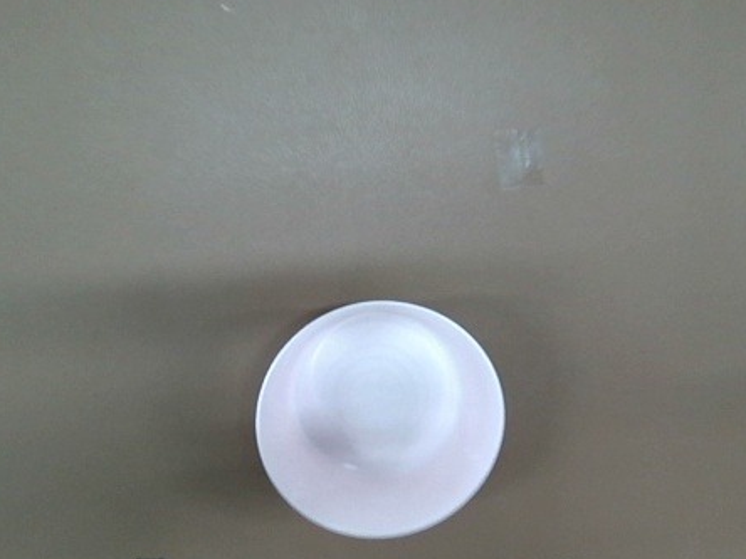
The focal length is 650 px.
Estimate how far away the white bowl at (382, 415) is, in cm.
34.0
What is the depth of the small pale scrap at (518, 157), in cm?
33.1
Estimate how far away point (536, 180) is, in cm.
34.1
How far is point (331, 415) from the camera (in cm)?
35.2
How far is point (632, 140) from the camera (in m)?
0.343
